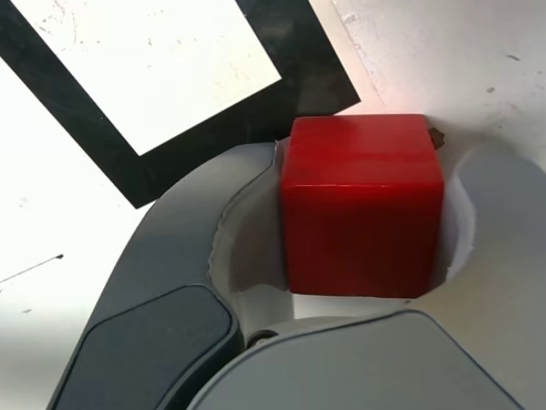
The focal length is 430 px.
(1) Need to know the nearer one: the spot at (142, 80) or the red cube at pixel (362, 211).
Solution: red cube at pixel (362, 211)
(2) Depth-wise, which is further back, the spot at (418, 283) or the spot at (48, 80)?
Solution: spot at (48, 80)
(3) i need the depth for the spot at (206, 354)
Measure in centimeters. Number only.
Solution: 7
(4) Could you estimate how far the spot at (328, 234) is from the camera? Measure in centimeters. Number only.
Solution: 11
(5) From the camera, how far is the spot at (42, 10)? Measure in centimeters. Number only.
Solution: 13
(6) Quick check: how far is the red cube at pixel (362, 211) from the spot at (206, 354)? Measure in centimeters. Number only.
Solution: 5
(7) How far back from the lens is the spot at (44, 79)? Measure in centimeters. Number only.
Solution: 14
